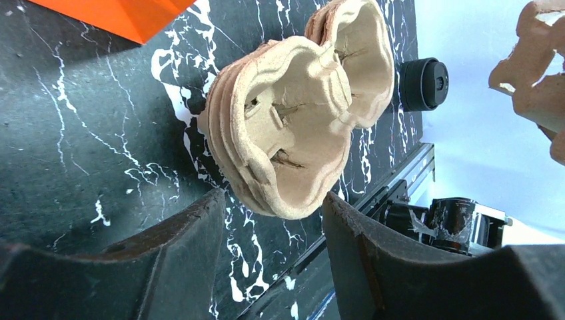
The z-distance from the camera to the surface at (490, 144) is fifty-eight centimetres.
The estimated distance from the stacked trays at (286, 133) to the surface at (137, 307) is eighteen centimetres.
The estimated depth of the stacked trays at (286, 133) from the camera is twenty-three centimetres.
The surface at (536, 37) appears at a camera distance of eighteen centimetres.
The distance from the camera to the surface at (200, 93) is twenty-one centimetres.
